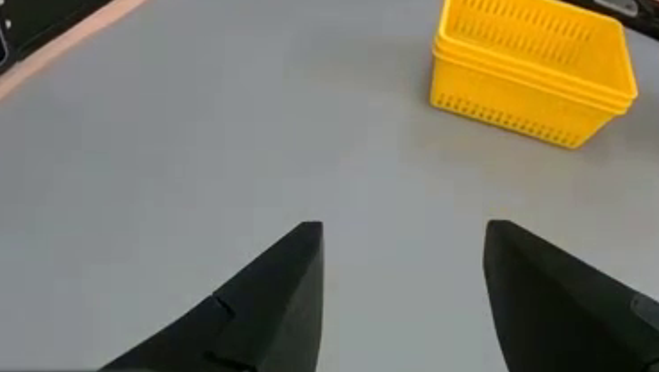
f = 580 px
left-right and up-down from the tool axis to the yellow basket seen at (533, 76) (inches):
4.3 to the right; 1.5 down
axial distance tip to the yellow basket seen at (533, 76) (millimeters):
314
